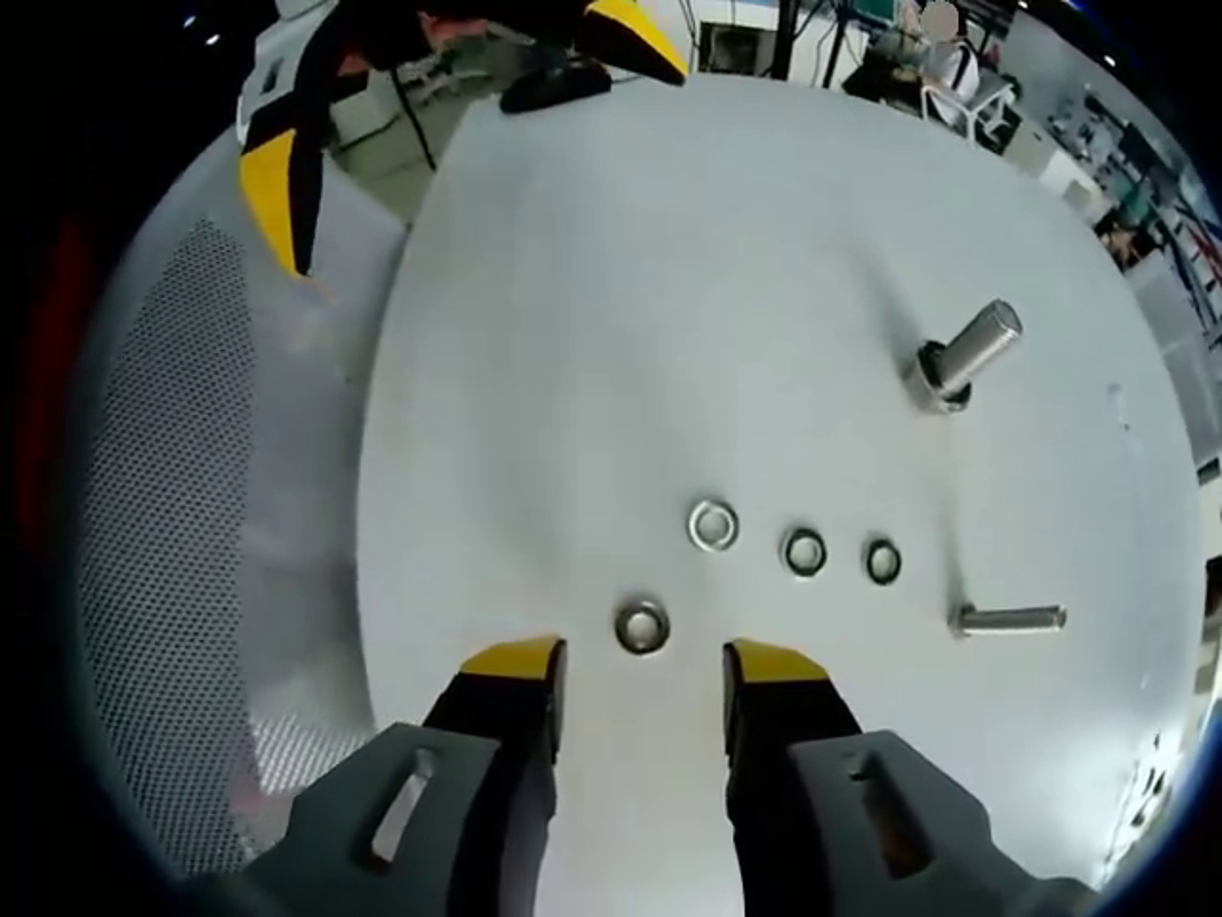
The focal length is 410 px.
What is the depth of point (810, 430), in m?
0.16
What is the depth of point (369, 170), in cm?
113.8
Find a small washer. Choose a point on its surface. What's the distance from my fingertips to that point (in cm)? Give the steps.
Where the fingertips would meet: at (639, 651), depth ≈ 12.5 cm
Small washer: at (711, 520), depth ≈ 14.8 cm
Ahead = object depth − fingertip depth = 14.8 − 12.5 = 2.3 cm
Right of the fingertips ≈ 2.7 cm
Down from the fingertips ≈ -4.2 cm
Straight-line distance = √(ahead² + right² + down²) = √(2.3² + 2.7² + (-4.2)²) = 5.5 cm
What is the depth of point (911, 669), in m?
0.12
